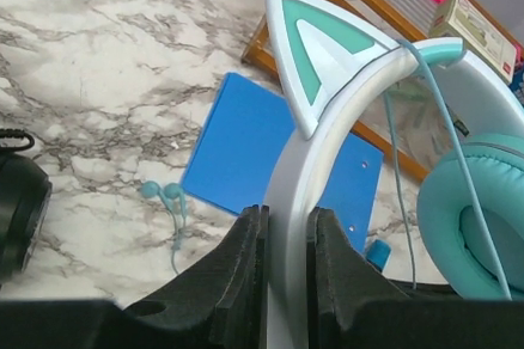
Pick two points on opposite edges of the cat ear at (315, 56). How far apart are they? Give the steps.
Real size: about 3.5 cm
Edges: (267, 10), (345, 85)
Apparent size = sqrt((345 - 267)^2 + (85 - 10)^2) = 108 px
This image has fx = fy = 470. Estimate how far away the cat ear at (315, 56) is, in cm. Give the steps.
Distance from the camera = focal length * real size / apparent size = 470 * 3.5 / 108 = 15.2 cm
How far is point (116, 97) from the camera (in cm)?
47.1
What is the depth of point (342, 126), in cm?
14.8
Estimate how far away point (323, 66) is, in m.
0.153
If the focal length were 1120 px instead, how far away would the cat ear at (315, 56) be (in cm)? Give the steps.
Distance from the camera = focal length * real size / apparent size = 1120 * 3.5 / 108 = 36.3 cm
